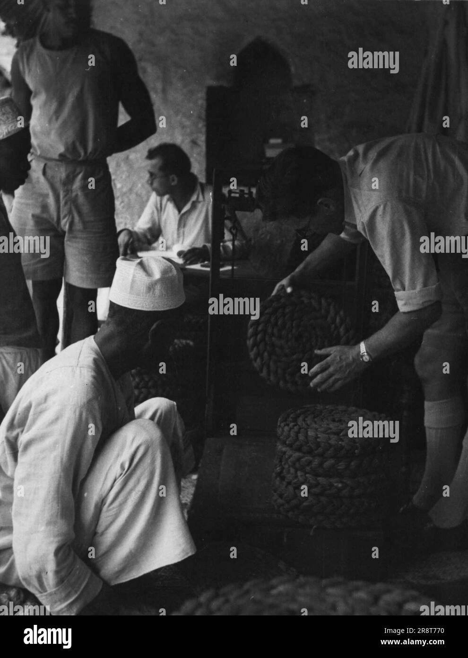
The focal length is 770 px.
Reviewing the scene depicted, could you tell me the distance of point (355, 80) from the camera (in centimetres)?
318

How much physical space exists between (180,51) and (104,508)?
1.83 metres

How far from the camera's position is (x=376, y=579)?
3166 millimetres

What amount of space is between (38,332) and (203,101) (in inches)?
46.5

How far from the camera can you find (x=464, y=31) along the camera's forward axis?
124 inches

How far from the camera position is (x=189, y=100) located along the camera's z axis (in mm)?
3170

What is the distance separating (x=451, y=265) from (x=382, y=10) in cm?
108

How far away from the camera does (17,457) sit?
9.44 feet

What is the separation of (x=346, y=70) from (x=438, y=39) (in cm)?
40

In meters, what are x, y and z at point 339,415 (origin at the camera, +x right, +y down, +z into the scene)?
(0.44, 0.37, 3.25)

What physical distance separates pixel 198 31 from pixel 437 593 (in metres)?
2.48

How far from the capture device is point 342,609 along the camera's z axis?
306 centimetres

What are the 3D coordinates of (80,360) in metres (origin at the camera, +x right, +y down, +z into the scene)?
(-0.56, 0.11, 2.80)

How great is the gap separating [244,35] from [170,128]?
477mm

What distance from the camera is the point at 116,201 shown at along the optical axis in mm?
3227

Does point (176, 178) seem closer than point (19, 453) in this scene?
No

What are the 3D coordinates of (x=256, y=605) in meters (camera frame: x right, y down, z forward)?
(0.09, 1.10, 3.07)

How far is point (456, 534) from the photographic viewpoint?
3.34 meters

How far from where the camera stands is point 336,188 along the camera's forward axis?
3.08 metres
